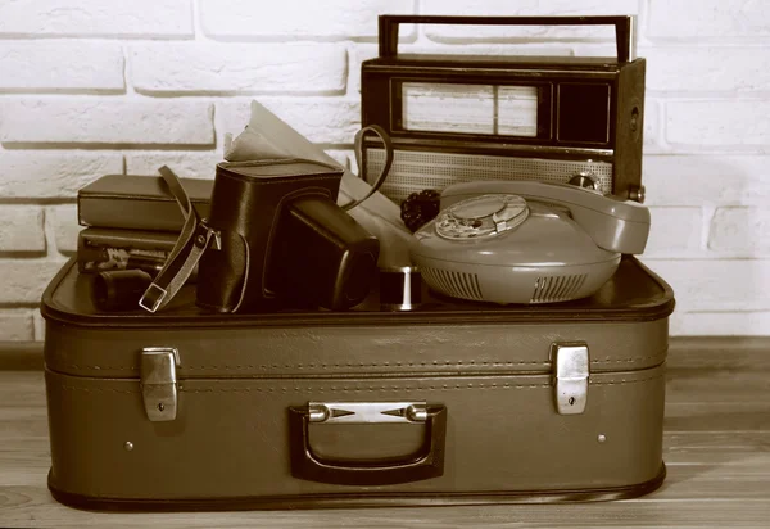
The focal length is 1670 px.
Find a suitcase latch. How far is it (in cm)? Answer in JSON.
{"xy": [159, 381], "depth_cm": 158.3}
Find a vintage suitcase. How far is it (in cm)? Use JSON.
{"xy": [354, 401], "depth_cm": 160.3}
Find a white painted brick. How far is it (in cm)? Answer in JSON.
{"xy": [239, 68], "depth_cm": 200.1}
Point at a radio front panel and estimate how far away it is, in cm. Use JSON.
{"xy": [507, 113], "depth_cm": 180.5}
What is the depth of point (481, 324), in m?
1.589
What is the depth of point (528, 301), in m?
1.593
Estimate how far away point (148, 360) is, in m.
1.580
